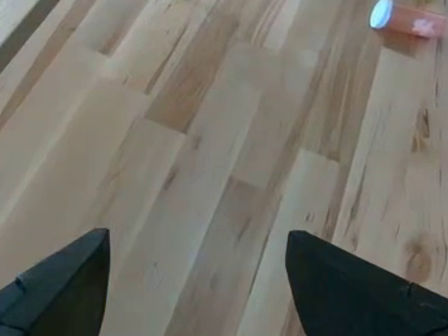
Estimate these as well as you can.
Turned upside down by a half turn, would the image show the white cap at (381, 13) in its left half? yes
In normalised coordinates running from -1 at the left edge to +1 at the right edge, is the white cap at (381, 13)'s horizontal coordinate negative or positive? positive
